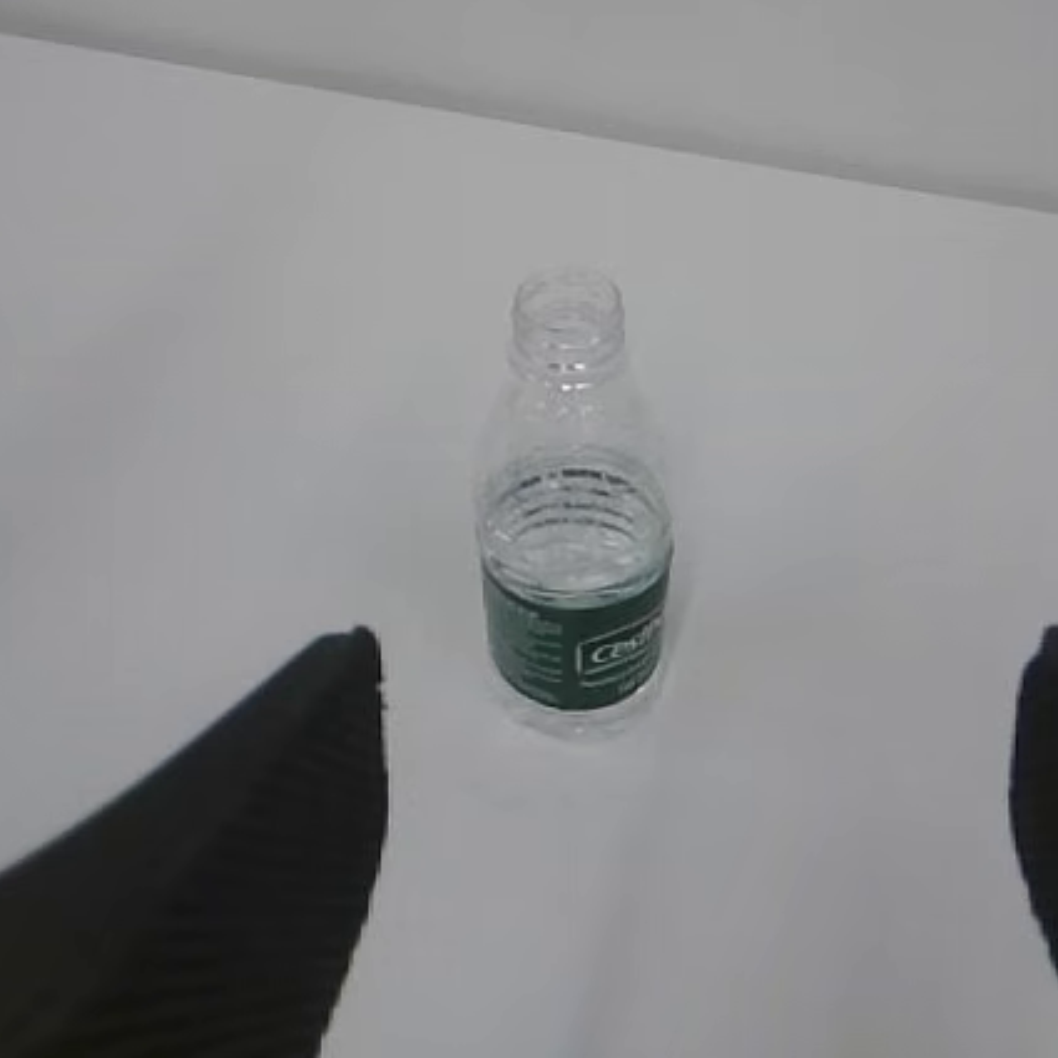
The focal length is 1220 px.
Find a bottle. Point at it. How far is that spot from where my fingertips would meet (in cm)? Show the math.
Where the fingertips would meet: at (693, 673), depth ≈ 12.1 cm
Bottle: at (576, 521), depth ≈ 35.2 cm
Forward = object depth - fingertip depth = 35.2 - 12.1 = 23.1 cm
Right of the fingertips ≈ -3.6 cm
Down from the fingertips ≈ 0.5 cm
Distance = √(forward² + right² + down²) = √(23.1² + (-3.6)² + 0.5²) = 23.4 cm
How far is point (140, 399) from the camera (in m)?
0.517
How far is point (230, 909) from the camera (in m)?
0.084
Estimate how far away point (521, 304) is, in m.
0.318
